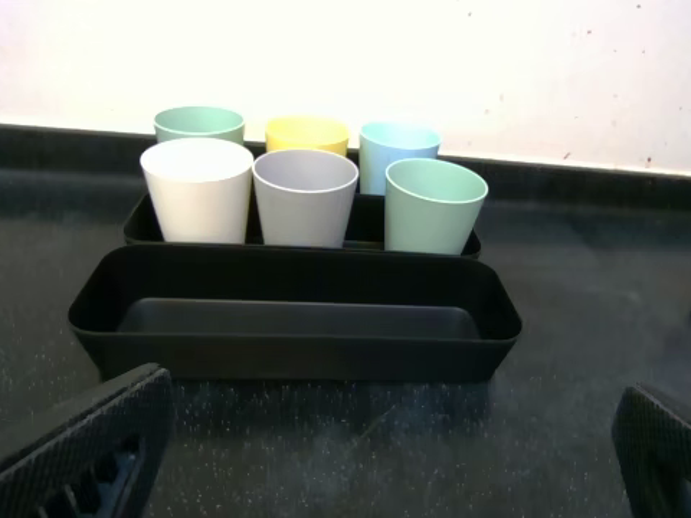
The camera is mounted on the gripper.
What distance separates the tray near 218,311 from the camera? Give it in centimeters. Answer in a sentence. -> The camera is separated from the tray near 218,311 by 32.6 cm.
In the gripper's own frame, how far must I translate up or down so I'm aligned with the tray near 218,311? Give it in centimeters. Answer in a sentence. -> The up/down move of the end effector in its own frame that lines it up with the tray near 218,311 is 10.4 cm down.
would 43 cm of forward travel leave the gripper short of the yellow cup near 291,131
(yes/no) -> no
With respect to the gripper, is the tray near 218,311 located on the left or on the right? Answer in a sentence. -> Relative to the gripper, the tray near 218,311 is on the left.
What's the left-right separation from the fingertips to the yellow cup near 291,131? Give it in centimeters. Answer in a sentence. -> The left/right gap between the gripper fingers and the yellow cup near 291,131 measures 9.0 cm left.
